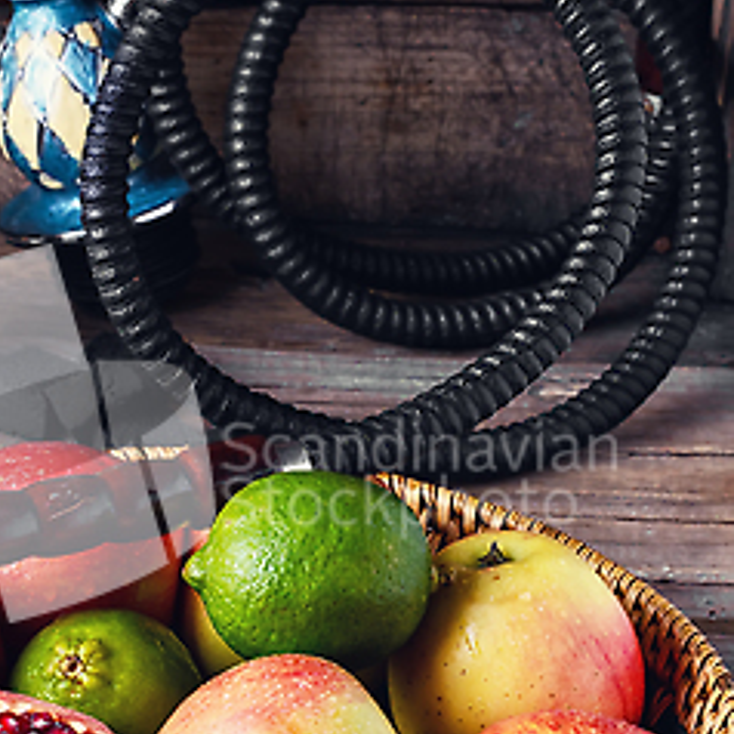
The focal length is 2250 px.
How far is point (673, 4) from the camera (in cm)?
93.4
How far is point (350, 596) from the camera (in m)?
0.62
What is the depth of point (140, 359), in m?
0.90
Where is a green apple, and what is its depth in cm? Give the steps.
Pixel: (510, 646)
Edge pixels: (390, 701), (618, 596)
Size in pixels = sqrt((618 - 390)^2 + (701 - 596)^2) = 251 px
True size ≈ 7.1 cm
Distance = focal length * true size / size in pixels = 2250 * 7.1 / 251 = 63.6 cm
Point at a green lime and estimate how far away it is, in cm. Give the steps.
Pixel: (313, 569)
Edge pixels: (186, 565), (430, 572)
Size in pixels = sqrt((430 - 186)^2 + (572 - 565)^2) = 244 px
True size ≈ 6.8 cm
Distance = focal length * true size / size in pixels = 2250 * 6.8 / 244 = 62.7 cm
